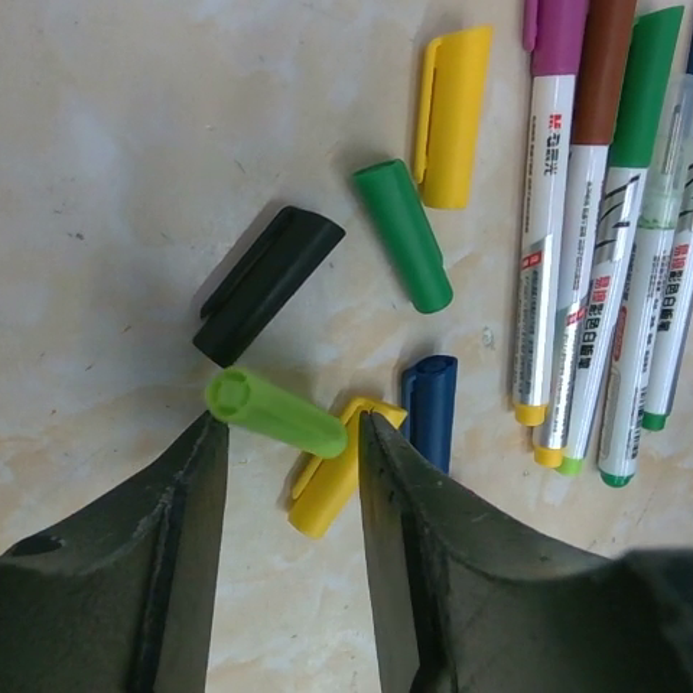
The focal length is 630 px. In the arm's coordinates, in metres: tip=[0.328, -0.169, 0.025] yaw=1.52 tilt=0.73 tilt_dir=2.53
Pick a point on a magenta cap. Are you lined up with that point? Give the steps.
Magenta cap: pixel (563, 46)
Where the gripper would land if lowered vertically: (291, 427)
Error right in the picture ≈ 0.074 m
Error up in the picture ≈ 0.089 m
Picture right, in the arm's axes = (cos(yaw), sin(yaw)) = (cos(1.52), sin(1.52)) = (0.051, 0.999)
Picture up, in the arm's axes = (-sin(yaw), cos(yaw)) = (-0.999, 0.051)
Move = error right × picture right + error up × picture up = 0.074 × (0.051, 0.999) + 0.089 × (-0.999, 0.051) = (-0.085, 0.078) m
Goal = tip + move = (0.328, -0.169) + (-0.085, 0.078) = (0.243, -0.091) m
Length of the move = √((-0.085)² + 0.078²) = 0.115 m
Lined up (within 0.02 m)? 0.115 ≥ 0.02, so no
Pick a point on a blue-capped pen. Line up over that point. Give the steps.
Blue-capped pen: pixel (428, 381)
Where the gripper would land if lowered vertically: (291, 427)
Error right in the picture ≈ 0.042 m
Error up in the picture ≈ 0.004 m
Picture right, in the arm's axes = (cos(yaw), sin(yaw)) = (cos(1.52), sin(1.52)) = (0.051, 0.999)
Picture up, in the arm's axes = (-sin(yaw), cos(yaw)) = (-0.999, 0.051)
Move = error right × picture right + error up × picture up = 0.042 × (0.051, 0.999) + 0.004 × (-0.999, 0.051) = (-0.002, 0.042) m
Goal = tip + move = (0.328, -0.169) + (-0.002, 0.042) = (0.326, -0.127) m
Length of the move = √((-0.002)² + 0.042²) = 0.042 m
Lined up already (within 0.02 m)? 0.042 ≥ 0.02, so no
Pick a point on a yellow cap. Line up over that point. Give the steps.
Yellow cap: pixel (458, 51)
Where the gripper would land if lowered vertically: (291, 427)
Error right in the picture ≈ 0.041 m
Error up in the picture ≈ 0.085 m
Picture right, in the arm's axes = (cos(yaw), sin(yaw)) = (cos(1.52), sin(1.52)) = (0.051, 0.999)
Picture up, in the arm's axes = (-sin(yaw), cos(yaw)) = (-0.999, 0.051)
Move = error right × picture right + error up × picture up = 0.041 × (0.051, 0.999) + 0.085 × (-0.999, 0.051) = (-0.083, 0.045) m
Goal = tip + move = (0.328, -0.169) + (-0.083, 0.045) = (0.245, -0.124) m
Length of the move = √((-0.083)² + 0.045²) = 0.094 m
Lined up already (within 0.02 m)? 0.094 ≥ 0.02, so no
